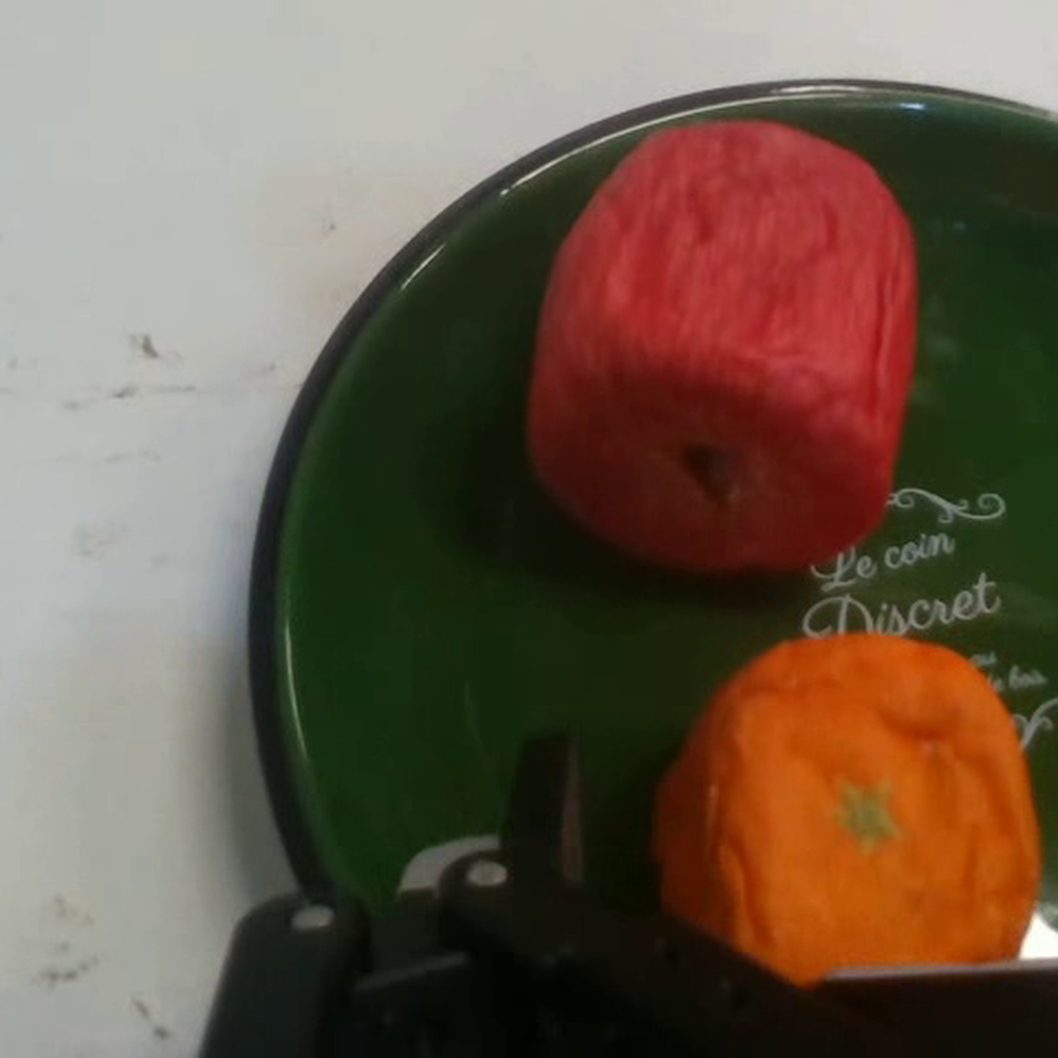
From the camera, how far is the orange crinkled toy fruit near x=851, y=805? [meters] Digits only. 0.188
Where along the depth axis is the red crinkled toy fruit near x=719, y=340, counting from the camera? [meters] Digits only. 0.206
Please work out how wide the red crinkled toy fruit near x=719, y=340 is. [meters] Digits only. 0.063
